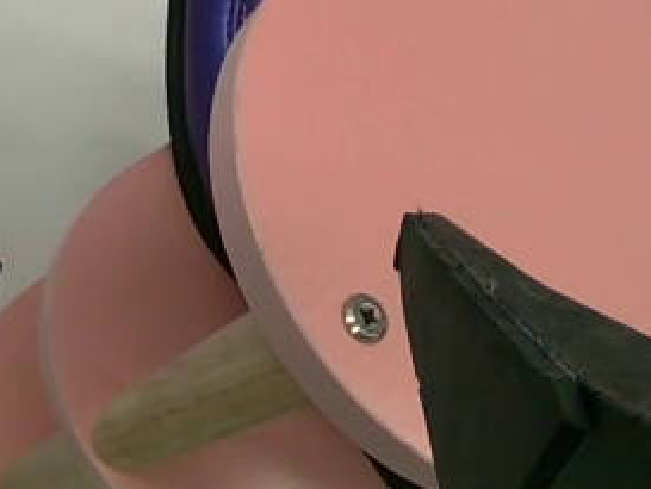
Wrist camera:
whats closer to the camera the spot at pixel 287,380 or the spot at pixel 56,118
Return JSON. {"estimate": "spot at pixel 287,380"}
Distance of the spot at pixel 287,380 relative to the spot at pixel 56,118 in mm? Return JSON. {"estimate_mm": 410}
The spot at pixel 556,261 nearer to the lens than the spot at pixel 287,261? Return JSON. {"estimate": false}
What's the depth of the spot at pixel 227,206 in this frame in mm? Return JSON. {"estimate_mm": 235}
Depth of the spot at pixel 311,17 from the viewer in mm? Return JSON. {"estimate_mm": 263}
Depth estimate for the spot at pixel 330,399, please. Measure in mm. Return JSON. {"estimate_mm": 234}
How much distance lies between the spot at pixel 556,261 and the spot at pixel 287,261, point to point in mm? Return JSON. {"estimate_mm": 89}
